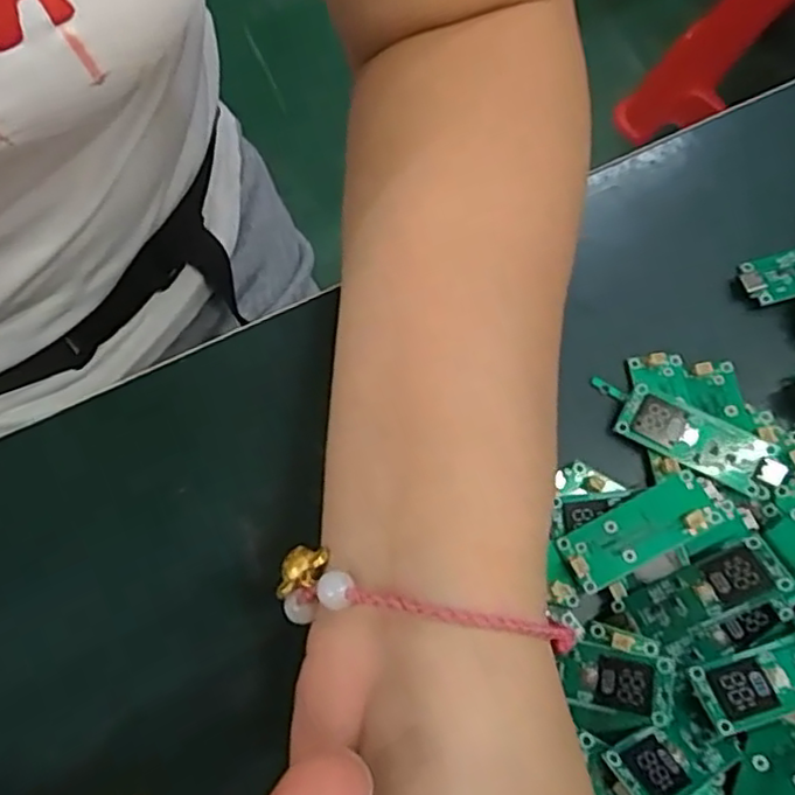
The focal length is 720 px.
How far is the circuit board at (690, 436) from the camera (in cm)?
23.8
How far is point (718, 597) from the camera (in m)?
0.211
